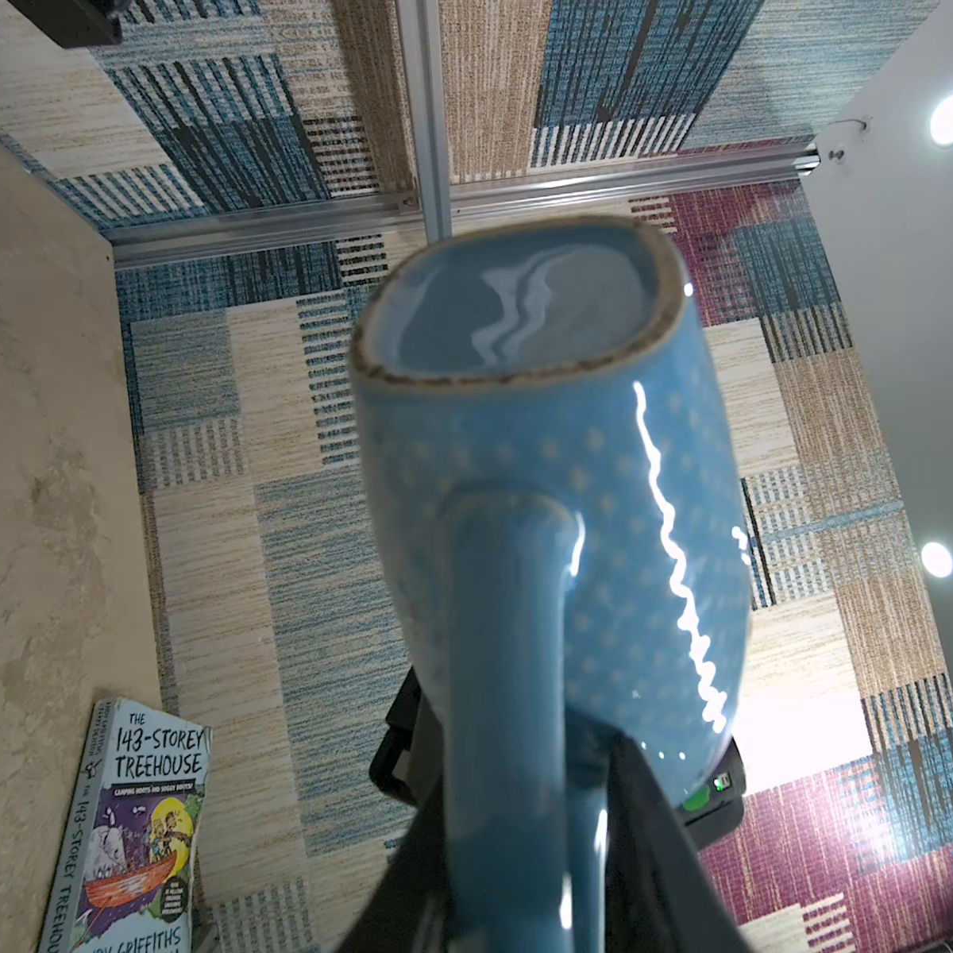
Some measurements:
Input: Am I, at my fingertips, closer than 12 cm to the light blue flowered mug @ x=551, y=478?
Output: Yes
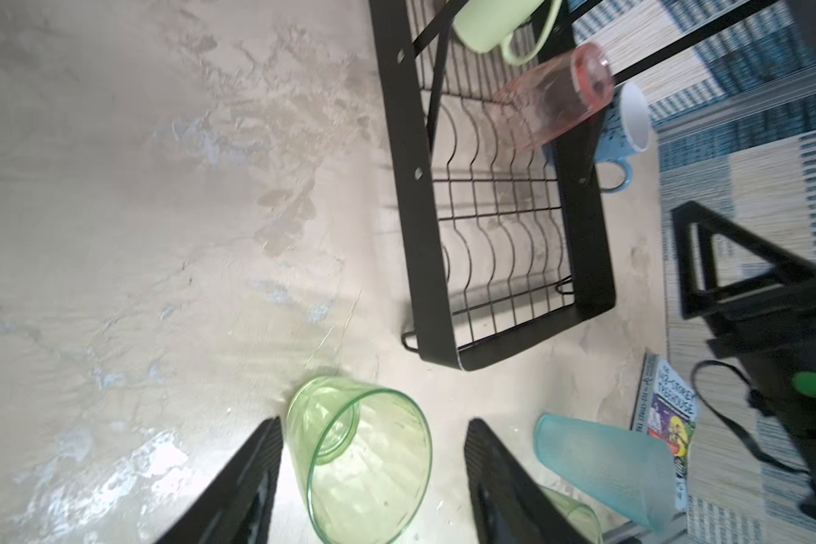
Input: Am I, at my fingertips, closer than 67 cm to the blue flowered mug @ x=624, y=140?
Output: Yes
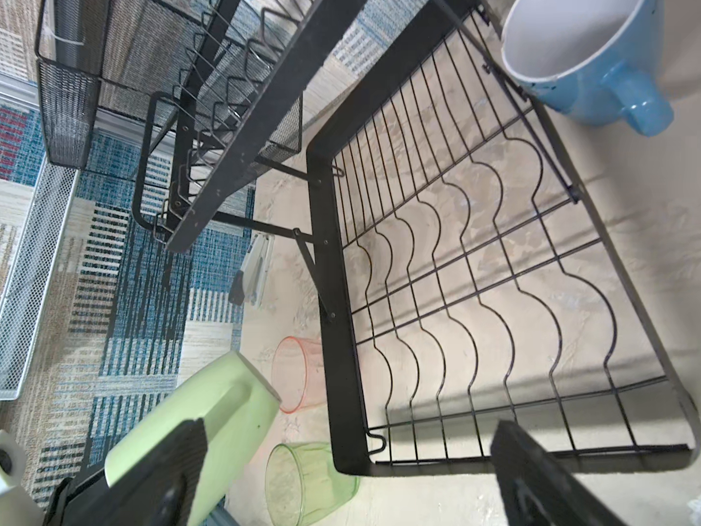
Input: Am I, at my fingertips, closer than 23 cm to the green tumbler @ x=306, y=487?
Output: No
